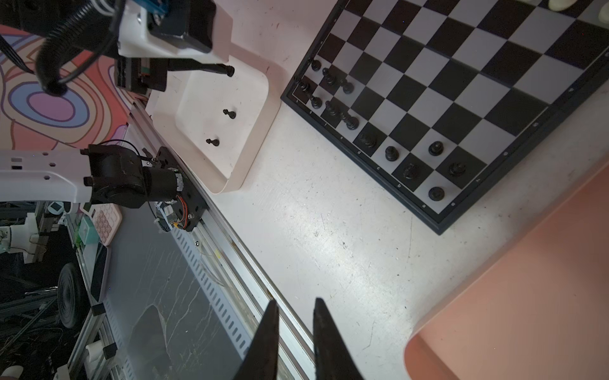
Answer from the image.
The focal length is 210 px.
(1) The surface at (416, 106) is how far from the camera, in metres?
Solution: 0.214
(2) how about the surface at (540, 45), is it farther than 0.4 m from the camera
Solution: Nope
(3) Say the depth of the surface at (393, 294). Use metres.
Solution: 0.236
(4) Is the separation between the surface at (235, 86) and the camera under 0.8 m?
Solution: Yep
